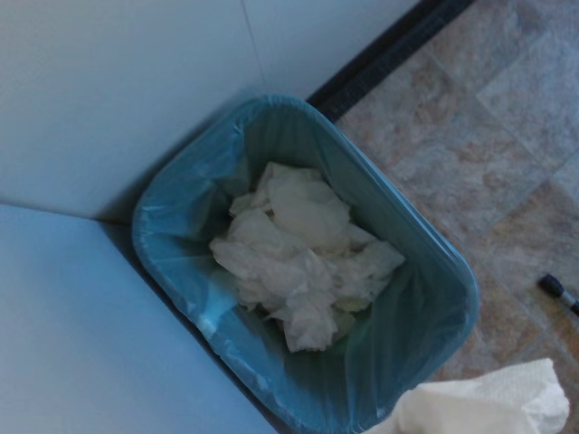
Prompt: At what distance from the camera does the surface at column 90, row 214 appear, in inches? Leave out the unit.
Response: 24.4

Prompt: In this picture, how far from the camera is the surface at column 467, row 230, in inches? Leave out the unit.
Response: 38.5

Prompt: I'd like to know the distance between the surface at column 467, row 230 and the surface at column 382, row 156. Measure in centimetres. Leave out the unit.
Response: 20.2

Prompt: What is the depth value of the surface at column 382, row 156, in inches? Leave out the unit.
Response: 39.3

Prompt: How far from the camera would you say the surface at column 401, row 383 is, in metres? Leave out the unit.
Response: 0.595

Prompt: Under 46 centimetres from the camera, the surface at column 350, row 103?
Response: No

